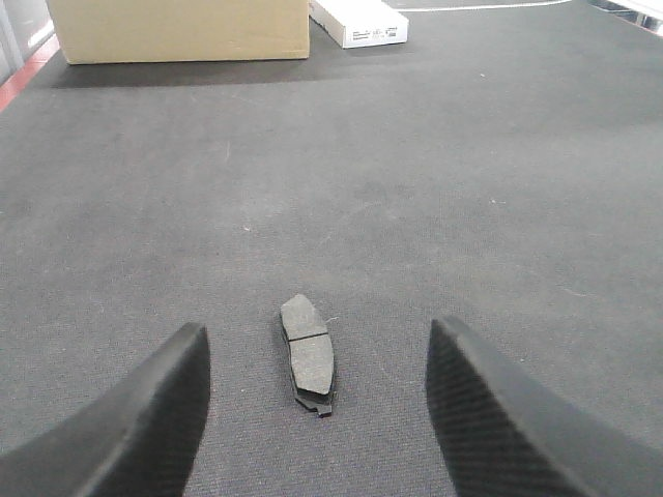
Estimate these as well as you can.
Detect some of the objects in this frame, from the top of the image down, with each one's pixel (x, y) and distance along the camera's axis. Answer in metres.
- white box: [351, 23], 1.023 m
- cardboard box: [88, 31], 0.917 m
- dark gray metal block: [310, 346], 0.392 m

